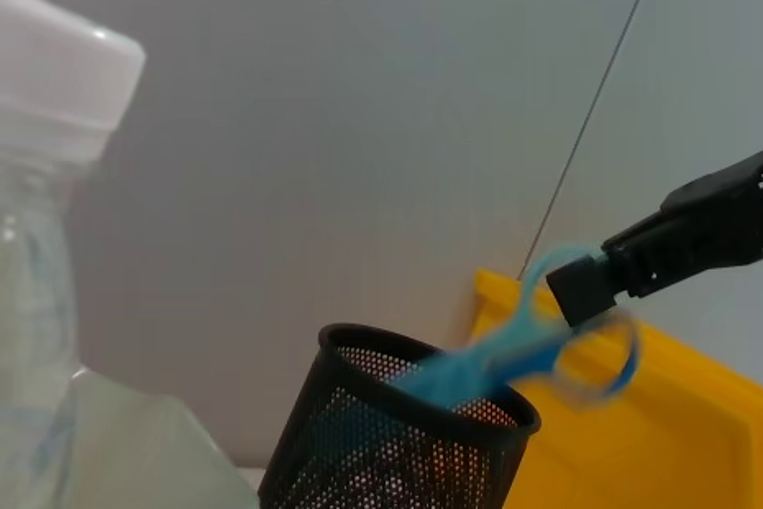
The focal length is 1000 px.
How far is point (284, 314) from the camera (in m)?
0.471
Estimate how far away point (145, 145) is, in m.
0.406
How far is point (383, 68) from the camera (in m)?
0.472
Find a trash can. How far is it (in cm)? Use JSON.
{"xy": [366, 458], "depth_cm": 31.1}
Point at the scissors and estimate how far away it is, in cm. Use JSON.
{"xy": [438, 381], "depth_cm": 37.3}
